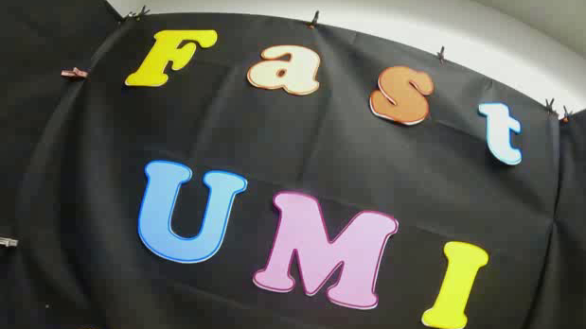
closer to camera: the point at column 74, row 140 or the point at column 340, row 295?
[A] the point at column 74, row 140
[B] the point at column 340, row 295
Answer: B
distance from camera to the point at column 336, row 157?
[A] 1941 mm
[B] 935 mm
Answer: B
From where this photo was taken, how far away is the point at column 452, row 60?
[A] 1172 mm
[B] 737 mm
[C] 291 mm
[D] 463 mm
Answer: A
